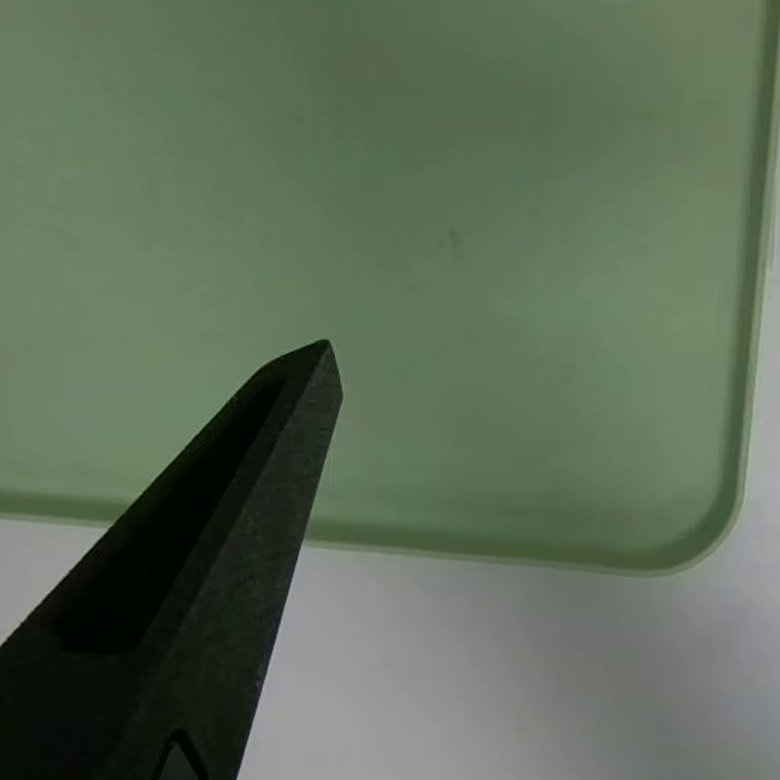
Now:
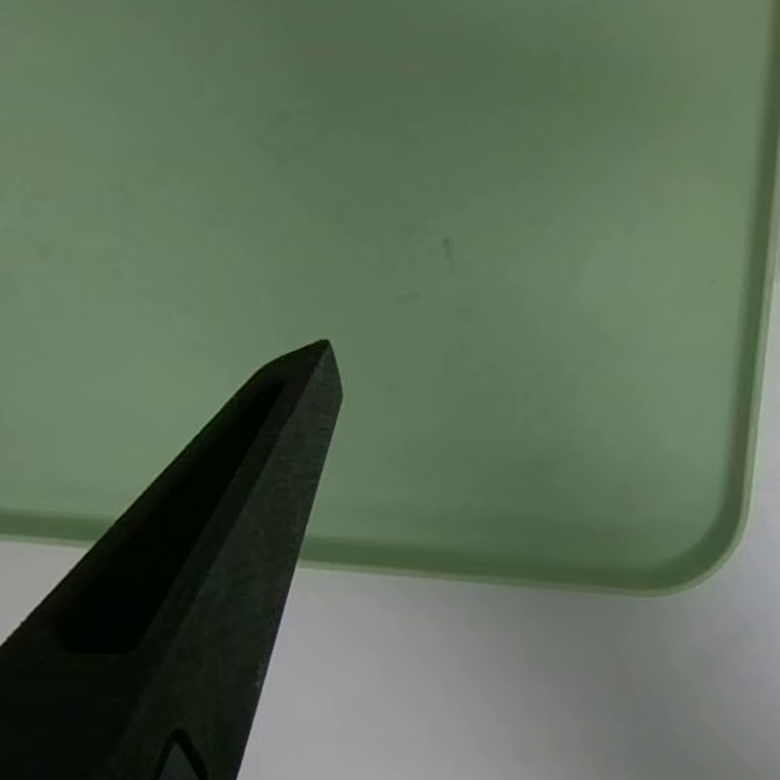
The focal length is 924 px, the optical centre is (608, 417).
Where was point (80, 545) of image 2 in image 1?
[98, 528]
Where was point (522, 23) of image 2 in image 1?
[525, 26]
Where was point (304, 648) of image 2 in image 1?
[311, 630]
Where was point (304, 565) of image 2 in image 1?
[310, 553]
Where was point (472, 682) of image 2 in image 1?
[474, 665]
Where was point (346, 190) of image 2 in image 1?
[358, 185]
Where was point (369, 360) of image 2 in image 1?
[374, 352]
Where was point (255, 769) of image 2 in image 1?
[262, 750]
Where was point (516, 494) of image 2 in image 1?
[518, 478]
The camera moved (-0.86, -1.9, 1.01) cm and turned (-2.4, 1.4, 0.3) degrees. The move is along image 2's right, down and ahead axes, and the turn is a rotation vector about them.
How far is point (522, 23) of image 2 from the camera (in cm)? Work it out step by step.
Same point in image 1: (525, 26)
Lens distortion: small
With the camera's turn undone = (525, 26) rotated by (2.4, -1.4, -0.3) degrees = (498, -21)
Shift in y = -21 - 23 = -44 px
Pixels from centre = -21 - 417 = -438 px
Depth = (focal length × move down - pixels from centre × move ahead) / shift = (924 × (-1.9) - (-438) × 1.01) / (-44) = (-1755.6 - (-442.38)) / (-44) = -1313.22 / (-44) = 29.8 cm
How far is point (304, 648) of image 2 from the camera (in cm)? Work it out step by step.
Same point in image 1: (311, 630)
Lens distortion: small
With the camera's turn undone = (311, 630) rotated by (2.4, -1.4, -0.3) degrees = (290, 593)
Shift in y = 593 - 648 = -55 px
Pixels from centre = 593 - 417 = 176 px
Depth = (focal length × move down - pixels from centre × move ahead) / shift = (924 × (-1.9) - 176 × 1.01) / (-55) = (-1755.6 - 177.76) / (-55) = -1933.36 / (-55) = 35.2 cm
